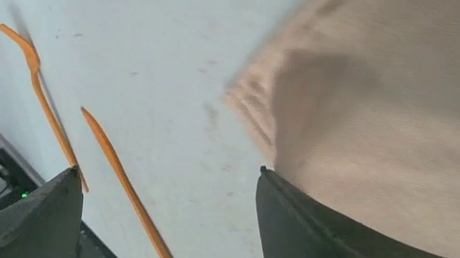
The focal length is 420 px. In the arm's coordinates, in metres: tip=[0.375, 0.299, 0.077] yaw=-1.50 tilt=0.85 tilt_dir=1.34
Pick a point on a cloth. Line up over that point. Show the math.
Cloth: pixel (403, 99)
Where the gripper would land: (274, 106)
Gap right in the picture: about 0.047 m
Gap up in the picture: about 0.028 m
Picture right, in the arm's axes = (cos(yaw), sin(yaw)) = (cos(-1.50), sin(-1.50)) = (0.071, -0.997)
Picture up, in the arm's axes = (-sin(yaw), cos(yaw)) = (0.997, 0.071)
Move = gap right * picture right + gap up * picture up = 0.047 * (0.071, -0.997) + 0.028 * (0.997, 0.071) = (0.031, -0.045) m
New position = tip + move = (0.375, 0.299) + (0.031, -0.045) = (0.406, 0.254) m
Length of the move = sqrt(0.031^2 + (-0.045)^2) = 0.055 m
Lined up to begin with (within 0.02 m)? 0.055 >= 0.02, so no
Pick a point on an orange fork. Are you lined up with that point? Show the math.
Orange fork: pixel (29, 50)
Where the gripper would land: (274, 106)
Gap right in the picture: about -0.242 m
Gap up in the picture: about -0.065 m, after correcting for the viewing angle (in raw pixels, the point is above the landing spot)
Picture right, in the arm's axes = (cos(yaw), sin(yaw)) = (cos(-1.50), sin(-1.50)) = (0.071, -0.997)
Picture up, in the arm's axes = (-sin(yaw), cos(yaw)) = (0.997, 0.071)
Move = gap right * picture right + gap up * picture up = -0.242 * (0.071, -0.997) + (-0.065) * (0.997, 0.071) = (-0.082, 0.237) m
New position = tip + move = (0.375, 0.299) + (-0.082, 0.237) = (0.293, 0.536) m
Length of the move = sqrt((-0.082)^2 + 0.237^2) = 0.251 m
Lined up (within 0.02 m)? 0.251 >= 0.02, so no
